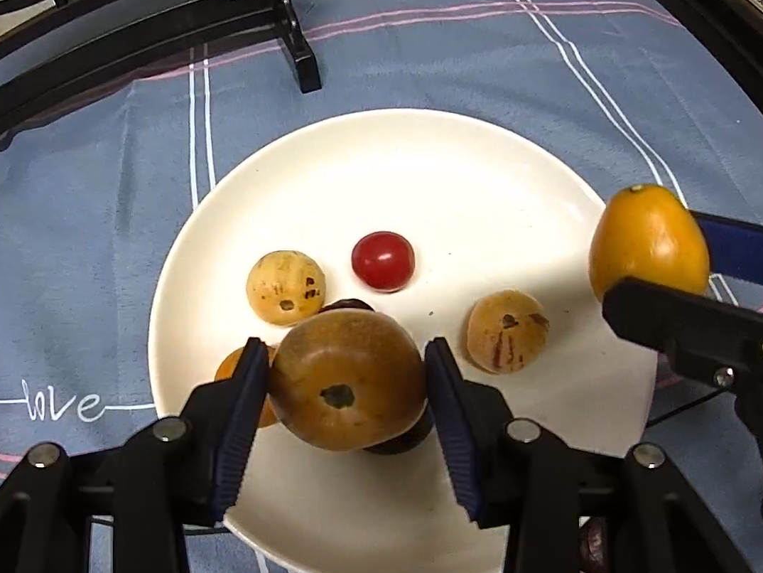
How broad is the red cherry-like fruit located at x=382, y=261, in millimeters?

32 millimeters

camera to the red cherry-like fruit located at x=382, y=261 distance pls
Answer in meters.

0.211 meters

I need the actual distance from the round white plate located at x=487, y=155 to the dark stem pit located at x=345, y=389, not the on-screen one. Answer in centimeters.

18.3 centimeters

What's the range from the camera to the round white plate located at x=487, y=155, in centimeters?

24.6 centimeters

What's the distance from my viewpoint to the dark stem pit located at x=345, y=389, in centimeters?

10.9 centimeters

